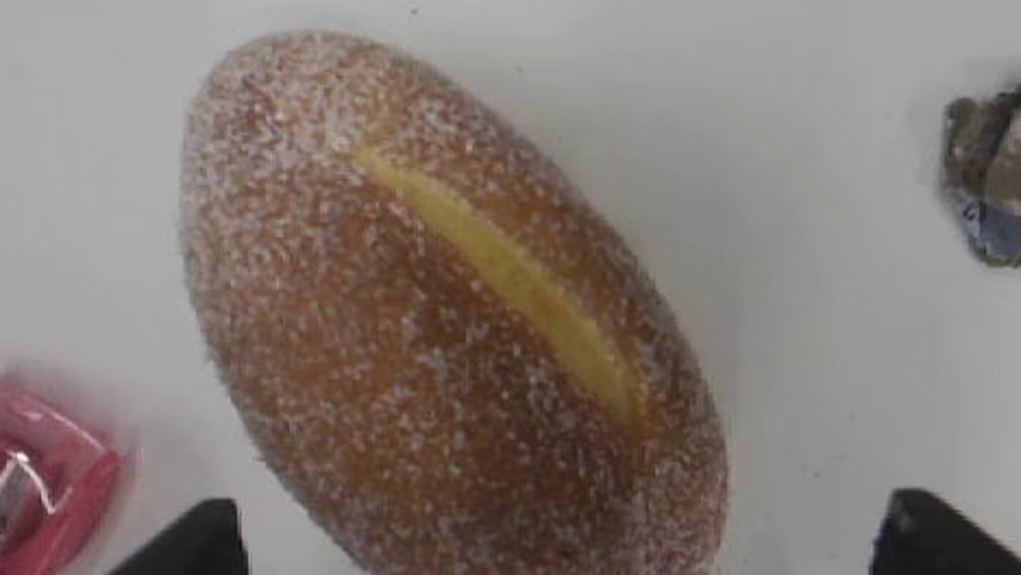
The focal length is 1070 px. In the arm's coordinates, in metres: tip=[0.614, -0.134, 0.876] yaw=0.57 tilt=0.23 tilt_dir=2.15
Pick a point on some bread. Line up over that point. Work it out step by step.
Bread: at (449, 338)
Spot straight below the gripper: (552, 453)
Gap right in the image ≈ -0.014 m
Gap up in the image ≈ 0.016 m
Image right, in the arm's axes = (cos(yaw), sin(yaw)) = (cos(0.57), sin(0.57)) = (0.842, 0.540)
Image up, in the arm's axes = (-sin(yaw), cos(yaw)) = (-0.540, 0.842)
Move = gap right * image right + gap up * image up = -0.014 * (0.842, 0.540) + 0.016 * (-0.540, 0.842) = (-0.020, 0.006) m
Target = tip + move = (0.614, -0.134) + (-0.020, 0.006) = (0.594, -0.128) m
Distance to move = sqrt((-0.020)^2 + 0.006^2) = 0.021 m
Already lined up (within 0.02 m)? 0.021 >= 0.02, so no
